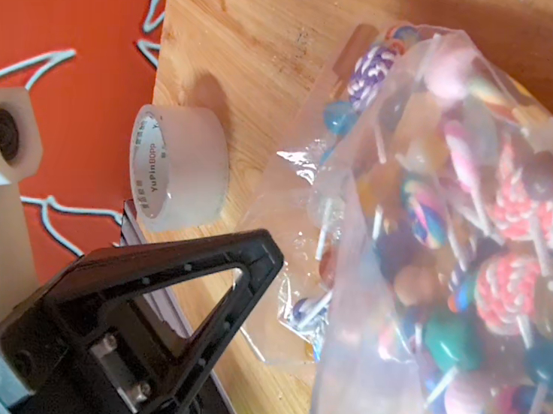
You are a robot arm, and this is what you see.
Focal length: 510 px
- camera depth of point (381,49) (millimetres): 203
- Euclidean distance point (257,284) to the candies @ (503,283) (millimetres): 93
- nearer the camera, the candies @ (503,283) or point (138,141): candies @ (503,283)
